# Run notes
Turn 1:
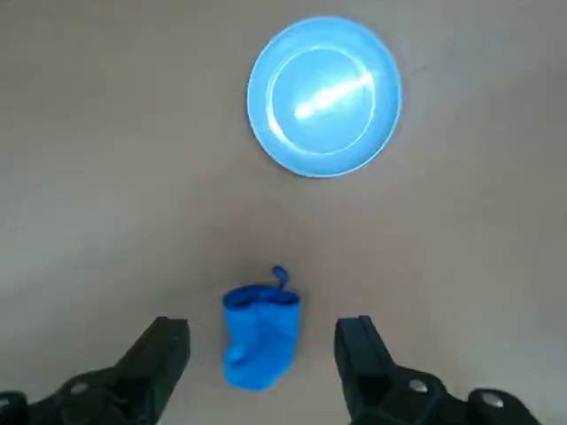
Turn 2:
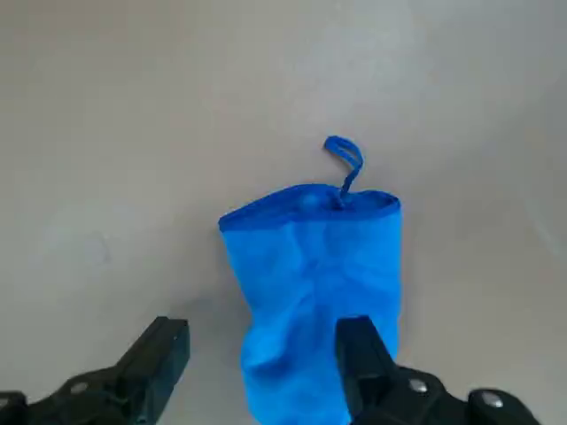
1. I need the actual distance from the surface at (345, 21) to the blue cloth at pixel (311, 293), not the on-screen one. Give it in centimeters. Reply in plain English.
I get 16.6 cm.
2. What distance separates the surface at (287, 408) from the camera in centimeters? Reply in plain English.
It's roughly 21.0 cm from the lens.
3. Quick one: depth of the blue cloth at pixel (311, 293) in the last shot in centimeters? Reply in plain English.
20.0 cm.
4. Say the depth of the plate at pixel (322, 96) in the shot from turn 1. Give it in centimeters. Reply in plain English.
It's 45.2 cm away.
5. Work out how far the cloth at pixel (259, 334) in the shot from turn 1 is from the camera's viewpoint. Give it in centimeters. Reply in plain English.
Looks like 49.6 cm.
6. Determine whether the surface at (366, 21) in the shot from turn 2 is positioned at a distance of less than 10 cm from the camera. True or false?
False
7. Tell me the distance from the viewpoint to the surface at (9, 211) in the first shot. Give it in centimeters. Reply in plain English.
49.2 cm or so.
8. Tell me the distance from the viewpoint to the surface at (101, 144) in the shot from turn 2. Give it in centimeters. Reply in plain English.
Around 22.6 cm.
